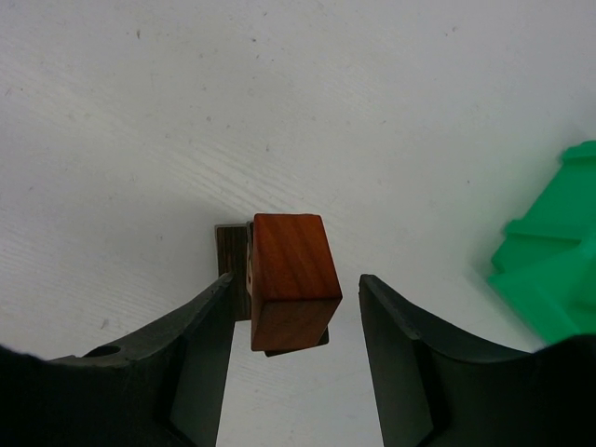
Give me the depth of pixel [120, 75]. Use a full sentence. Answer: Pixel [120, 75] lies at roughly 22.8 cm from the camera.
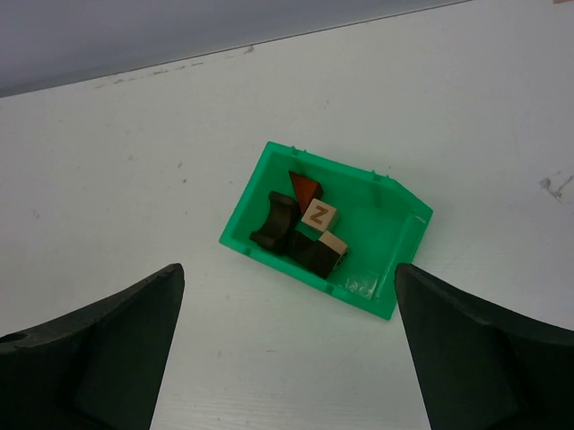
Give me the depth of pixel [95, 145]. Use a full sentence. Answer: Pixel [95, 145] lies at roughly 54.3 cm from the camera.
